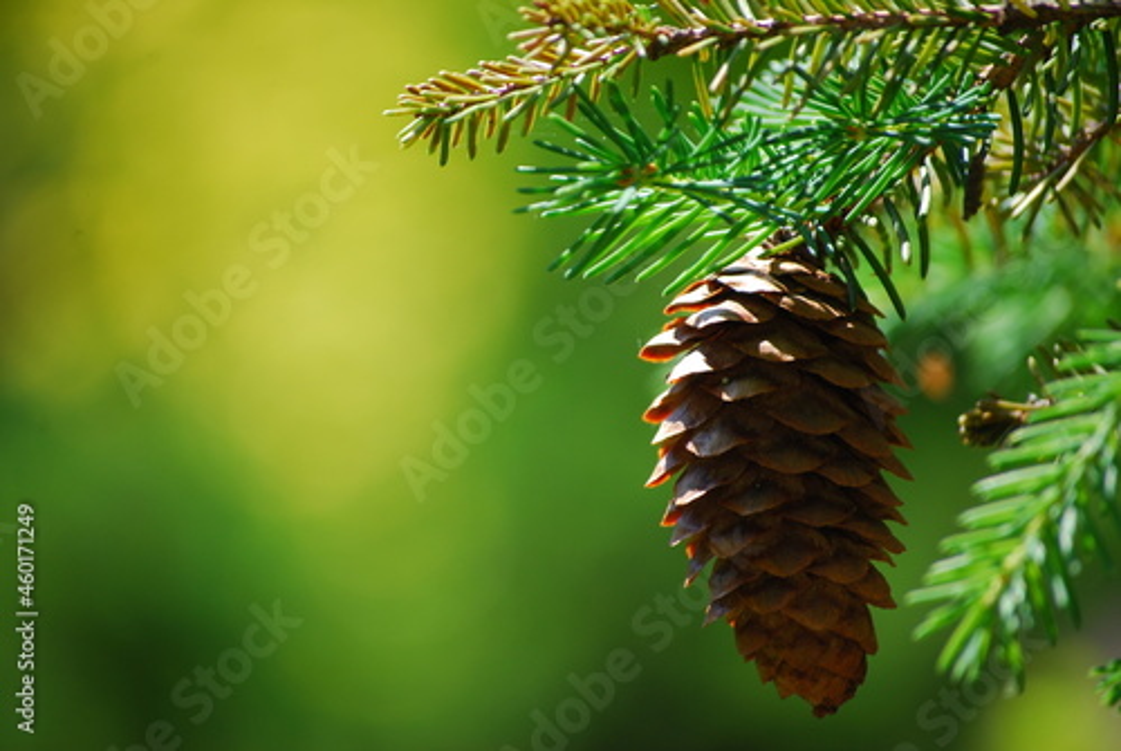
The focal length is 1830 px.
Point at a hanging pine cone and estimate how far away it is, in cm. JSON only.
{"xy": [781, 465], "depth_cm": 32.5}
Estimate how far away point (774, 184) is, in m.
0.328
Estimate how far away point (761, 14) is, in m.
0.321
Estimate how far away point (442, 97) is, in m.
0.324
